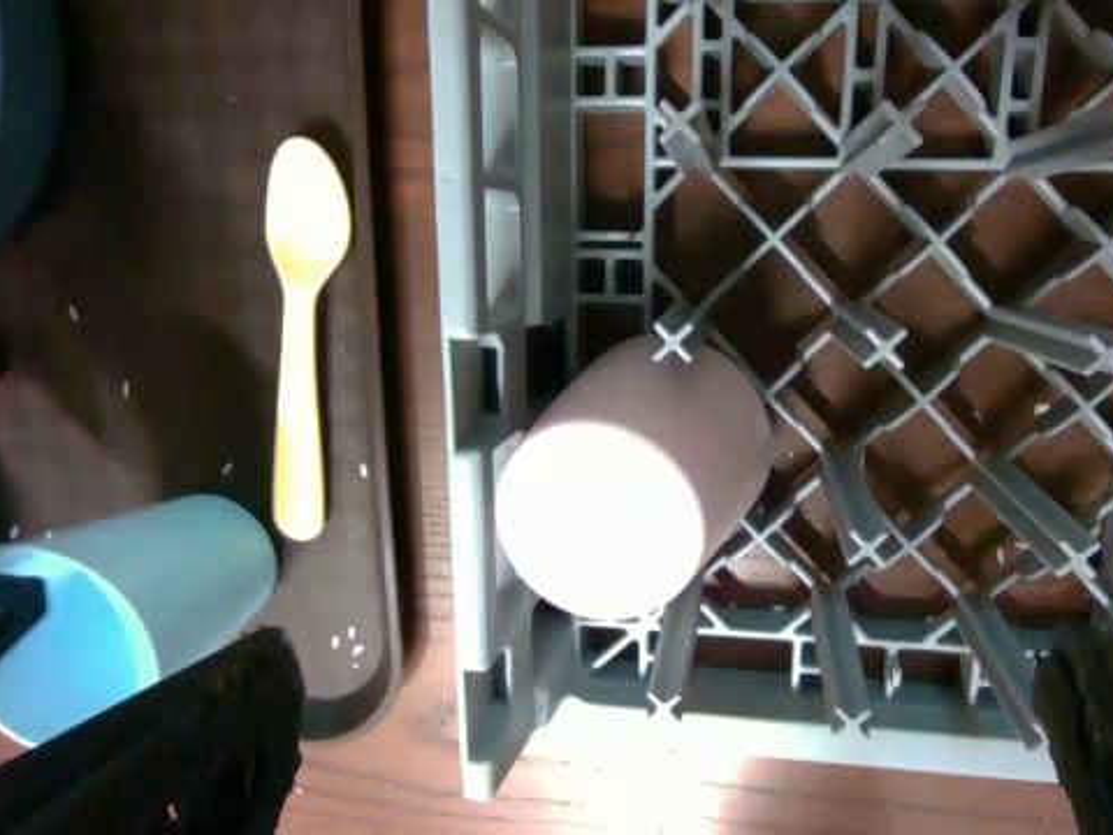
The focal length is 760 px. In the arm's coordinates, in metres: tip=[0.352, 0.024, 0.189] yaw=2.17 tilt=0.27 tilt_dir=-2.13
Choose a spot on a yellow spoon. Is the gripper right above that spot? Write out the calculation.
Yellow spoon: at (304, 189)
Where the gripper would land: (700, 481)
Offset right in the image ≈ -0.151 m
Offset up in the image ≈ 0.082 m
Image right, in the arm's axes = (cos(yaw), sin(yaw)) = (cos(2.17), sin(2.17)) = (-0.564, 0.826)
Image up, in the arm's axes = (-sin(yaw), cos(yaw)) = (-0.826, -0.564)
Move = offset right * image right + offset up * image up = -0.151 * (-0.564, 0.826) + 0.082 * (-0.826, -0.564) = (0.017, -0.171) m
Target = tip + move = (0.352, 0.024) + (0.017, -0.171) = (0.369, -0.147) m
Length of the move = sqrt(0.017^2 + (-0.171)^2) = 0.172 m
Lined up (within 0.02 m)? 0.172 >= 0.02, so no
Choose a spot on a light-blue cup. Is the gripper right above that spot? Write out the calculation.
Light-blue cup: at (161, 576)
Where the gripper would land: (700, 481)
Offset right in the image ≈ -0.188 m
Offset up in the image ≈ -0.051 m
Image right, in the arm's axes = (cos(yaw), sin(yaw)) = (cos(2.17), sin(2.17)) = (-0.564, 0.826)
Image up, in the arm's axes = (-sin(yaw), cos(yaw)) = (-0.826, -0.564)
Move = offset right * image right + offset up * image up = -0.188 * (-0.564, 0.826) + (-0.051) * (-0.826, -0.564) = (0.148, -0.127) m
Target = tip + move = (0.352, 0.024) + (0.148, -0.127) = (0.500, -0.103) m
Length of the move = sqrt(0.148^2 + (-0.127)^2) = 0.195 m
Lined up (within 0.02 m)? 0.195 >= 0.02, so no
